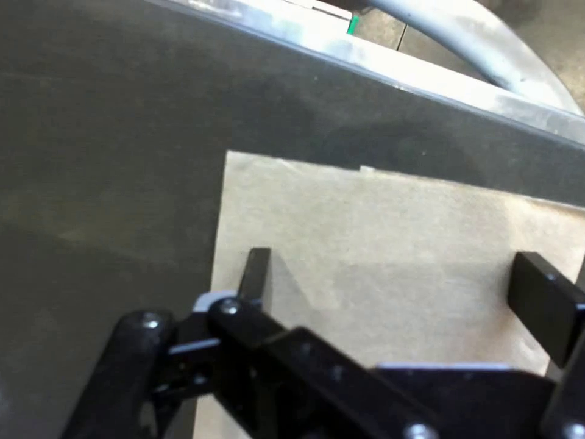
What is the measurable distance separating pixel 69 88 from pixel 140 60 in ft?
0.085

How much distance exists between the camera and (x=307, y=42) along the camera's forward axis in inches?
7.14

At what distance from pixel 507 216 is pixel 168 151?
0.393 ft

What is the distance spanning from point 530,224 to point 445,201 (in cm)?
3.2

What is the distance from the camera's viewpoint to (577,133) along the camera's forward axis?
188 millimetres

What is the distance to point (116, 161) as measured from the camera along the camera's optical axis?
0.155 metres

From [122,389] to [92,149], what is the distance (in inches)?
3.76

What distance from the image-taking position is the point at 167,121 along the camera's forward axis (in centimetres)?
15.1

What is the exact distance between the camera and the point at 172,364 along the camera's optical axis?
110 millimetres

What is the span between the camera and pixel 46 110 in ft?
0.500

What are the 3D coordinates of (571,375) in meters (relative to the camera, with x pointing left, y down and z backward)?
(-0.053, 0.029, -0.082)

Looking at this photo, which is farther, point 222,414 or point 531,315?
point 222,414

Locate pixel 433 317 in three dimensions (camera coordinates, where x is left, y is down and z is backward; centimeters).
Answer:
(-5.3, 3.7, -16.5)

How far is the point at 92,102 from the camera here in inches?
5.95

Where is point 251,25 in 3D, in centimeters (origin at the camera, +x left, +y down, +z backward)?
(1.6, -7.9, -18.2)

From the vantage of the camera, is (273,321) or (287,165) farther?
(287,165)

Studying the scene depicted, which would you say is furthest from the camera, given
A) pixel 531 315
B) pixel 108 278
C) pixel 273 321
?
pixel 108 278

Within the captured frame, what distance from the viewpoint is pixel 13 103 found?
15.2 centimetres

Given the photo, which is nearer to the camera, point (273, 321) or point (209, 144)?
point (273, 321)

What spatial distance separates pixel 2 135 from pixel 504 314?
18.8 cm

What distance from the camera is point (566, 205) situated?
0.499ft

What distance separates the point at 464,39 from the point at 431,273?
0.433 feet

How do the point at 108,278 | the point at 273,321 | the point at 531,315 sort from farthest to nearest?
the point at 108,278, the point at 531,315, the point at 273,321
